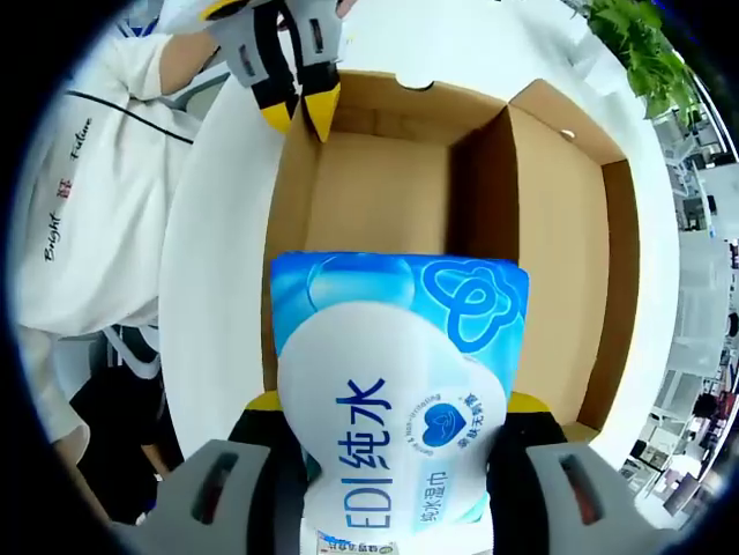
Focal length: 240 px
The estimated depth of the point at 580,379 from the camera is 171mm.
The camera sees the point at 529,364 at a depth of 148mm.
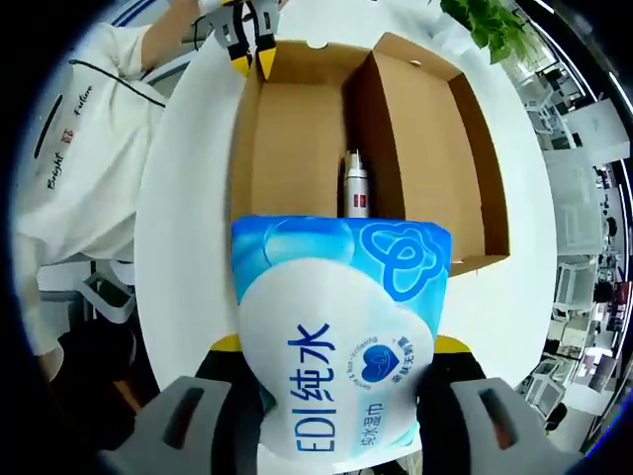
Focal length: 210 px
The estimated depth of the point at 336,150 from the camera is 261mm.
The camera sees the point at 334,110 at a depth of 263mm.
